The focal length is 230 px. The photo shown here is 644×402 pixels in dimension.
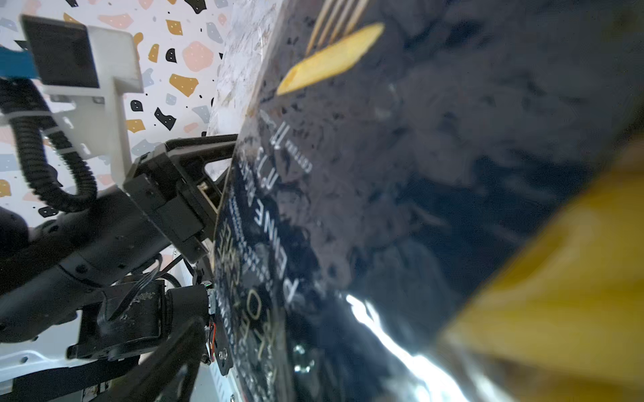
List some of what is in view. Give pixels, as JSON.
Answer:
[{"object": "navy penne bag", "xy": [383, 174]}]

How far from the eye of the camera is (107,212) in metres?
0.148

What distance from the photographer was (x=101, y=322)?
0.261m

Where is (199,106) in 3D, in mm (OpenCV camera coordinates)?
(-276, -206, 532)

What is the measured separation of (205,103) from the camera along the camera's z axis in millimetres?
536

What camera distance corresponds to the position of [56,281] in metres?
0.140

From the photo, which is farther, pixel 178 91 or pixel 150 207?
pixel 178 91

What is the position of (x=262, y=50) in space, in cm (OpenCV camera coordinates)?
(-8.0, -20.6, 33.2)

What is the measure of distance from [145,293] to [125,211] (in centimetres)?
20.7

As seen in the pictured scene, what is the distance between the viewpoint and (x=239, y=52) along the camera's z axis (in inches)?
15.59

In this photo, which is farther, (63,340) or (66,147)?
(63,340)

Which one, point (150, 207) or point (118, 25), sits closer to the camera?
point (150, 207)

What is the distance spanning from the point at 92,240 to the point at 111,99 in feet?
0.276

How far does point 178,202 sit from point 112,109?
65 mm

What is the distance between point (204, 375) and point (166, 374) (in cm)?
40.1

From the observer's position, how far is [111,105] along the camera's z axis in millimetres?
135

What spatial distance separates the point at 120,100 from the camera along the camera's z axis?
141mm

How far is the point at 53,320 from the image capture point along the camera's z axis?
15.0cm
